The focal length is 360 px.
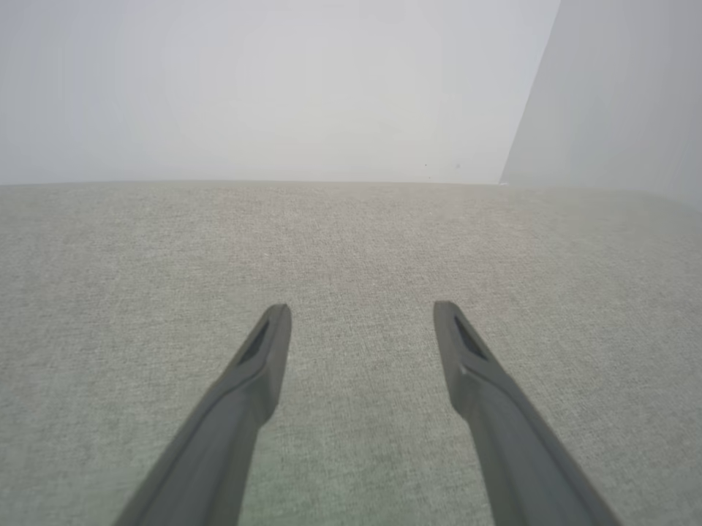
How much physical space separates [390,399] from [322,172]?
479 mm

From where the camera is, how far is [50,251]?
0.247m

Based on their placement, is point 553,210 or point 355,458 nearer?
point 355,458

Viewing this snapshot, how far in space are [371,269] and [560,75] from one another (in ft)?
1.754

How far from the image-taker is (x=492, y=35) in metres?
0.524

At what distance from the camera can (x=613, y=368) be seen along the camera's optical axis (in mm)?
203

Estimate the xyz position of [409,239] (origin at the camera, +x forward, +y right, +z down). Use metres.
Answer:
(0.289, 0.048, -0.021)

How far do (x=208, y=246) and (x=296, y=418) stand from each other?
150 millimetres

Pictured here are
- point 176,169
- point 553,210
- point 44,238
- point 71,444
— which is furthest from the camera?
point 176,169

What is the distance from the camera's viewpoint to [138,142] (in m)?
0.502

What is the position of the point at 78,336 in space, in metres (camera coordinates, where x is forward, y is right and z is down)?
(0.192, -0.145, 0.039)

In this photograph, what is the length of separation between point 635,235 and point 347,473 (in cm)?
37.8

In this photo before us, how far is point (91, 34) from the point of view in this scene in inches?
16.68

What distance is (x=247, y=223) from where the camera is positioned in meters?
0.291

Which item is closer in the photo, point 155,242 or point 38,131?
point 155,242

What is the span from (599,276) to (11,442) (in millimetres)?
370

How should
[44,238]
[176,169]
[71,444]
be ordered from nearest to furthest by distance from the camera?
[71,444] → [44,238] → [176,169]

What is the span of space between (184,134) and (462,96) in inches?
17.39

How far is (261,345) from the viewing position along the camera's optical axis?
0.087 metres

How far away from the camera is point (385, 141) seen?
0.590 metres

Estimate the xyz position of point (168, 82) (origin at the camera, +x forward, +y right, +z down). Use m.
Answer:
(0.471, -0.246, -0.245)

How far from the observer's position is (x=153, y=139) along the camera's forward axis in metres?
0.505

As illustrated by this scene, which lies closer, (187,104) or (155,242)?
(155,242)
